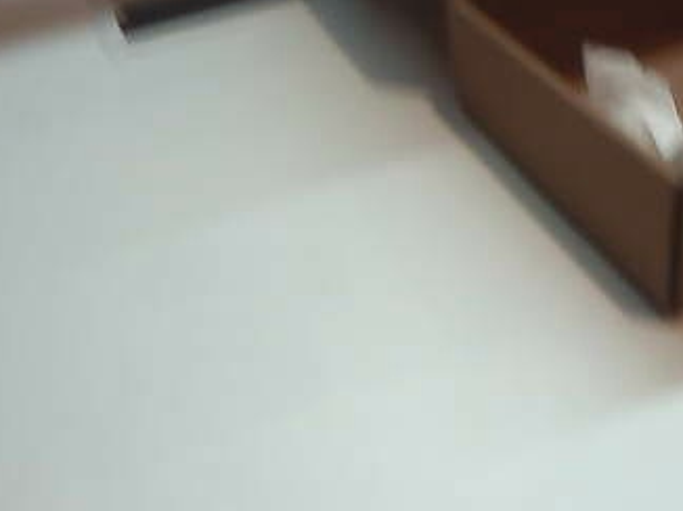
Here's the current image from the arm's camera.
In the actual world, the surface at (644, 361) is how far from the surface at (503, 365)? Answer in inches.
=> 2.1
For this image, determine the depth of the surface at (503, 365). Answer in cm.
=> 35.7
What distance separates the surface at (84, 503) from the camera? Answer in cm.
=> 33.9
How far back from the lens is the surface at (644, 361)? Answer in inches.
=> 13.7
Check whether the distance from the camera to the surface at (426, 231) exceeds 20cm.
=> Yes
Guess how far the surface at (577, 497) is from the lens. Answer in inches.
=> 12.1
